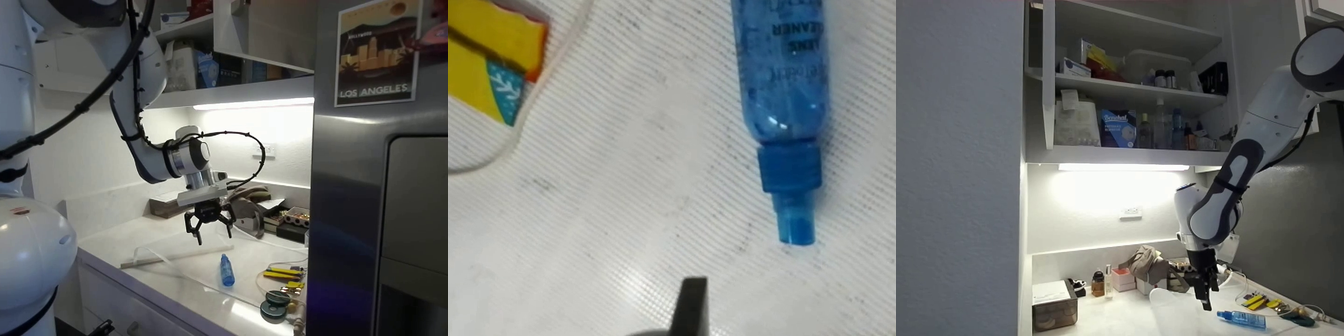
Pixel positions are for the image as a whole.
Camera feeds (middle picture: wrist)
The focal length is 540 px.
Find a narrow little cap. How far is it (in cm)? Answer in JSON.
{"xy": [794, 219], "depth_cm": 20.5}
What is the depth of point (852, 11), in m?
0.195
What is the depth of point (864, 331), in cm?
22.3
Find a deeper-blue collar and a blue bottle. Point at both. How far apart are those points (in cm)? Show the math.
Deeper-blue collar: at (790, 168), depth ≈ 19.5 cm
Blue bottle: at (782, 80), depth ≈ 18.5 cm
Gap across the image ≈ 2.9 cm
Depth gap = 19.5 - 18.5 = 1.0 cm
Distance = √(gap across the image² + depth gap²) = √(2.9² + 1.0²) = 3.1 cm
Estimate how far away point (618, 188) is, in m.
0.233
